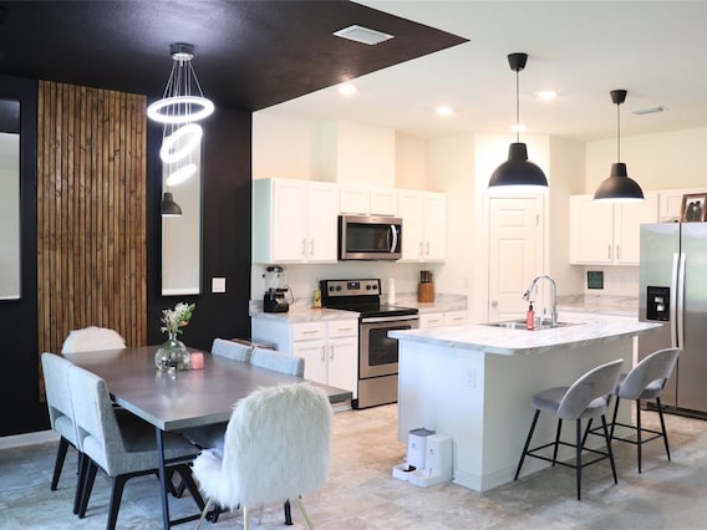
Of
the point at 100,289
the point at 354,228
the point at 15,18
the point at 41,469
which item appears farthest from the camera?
the point at 354,228

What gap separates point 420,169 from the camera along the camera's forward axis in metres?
7.11

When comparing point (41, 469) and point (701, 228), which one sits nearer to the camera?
point (41, 469)

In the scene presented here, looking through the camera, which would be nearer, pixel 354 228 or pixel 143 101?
pixel 143 101

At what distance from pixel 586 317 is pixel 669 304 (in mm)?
859

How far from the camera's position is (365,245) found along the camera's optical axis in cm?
616

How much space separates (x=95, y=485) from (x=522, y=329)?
9.44ft

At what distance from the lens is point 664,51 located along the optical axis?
3930mm

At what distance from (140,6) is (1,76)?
1878 mm

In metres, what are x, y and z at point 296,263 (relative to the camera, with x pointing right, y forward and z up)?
(-0.50, 5.84, 0.02)

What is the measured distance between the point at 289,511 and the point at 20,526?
132 cm

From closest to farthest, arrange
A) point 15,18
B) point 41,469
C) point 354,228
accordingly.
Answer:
point 15,18 < point 41,469 < point 354,228

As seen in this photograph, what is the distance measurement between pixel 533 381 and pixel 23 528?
2.92 meters

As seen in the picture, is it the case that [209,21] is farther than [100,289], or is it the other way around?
[100,289]

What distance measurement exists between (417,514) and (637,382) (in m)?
1.61

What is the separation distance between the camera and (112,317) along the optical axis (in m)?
5.01

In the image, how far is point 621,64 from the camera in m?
4.20

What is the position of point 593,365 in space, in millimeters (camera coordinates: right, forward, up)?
(1692, 4649, -707)

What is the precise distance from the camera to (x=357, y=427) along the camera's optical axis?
518 centimetres

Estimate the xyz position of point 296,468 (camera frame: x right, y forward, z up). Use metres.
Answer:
(-0.23, 2.68, -0.82)

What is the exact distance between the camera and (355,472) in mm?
4113

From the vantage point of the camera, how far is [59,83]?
475cm

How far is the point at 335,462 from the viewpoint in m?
4.31
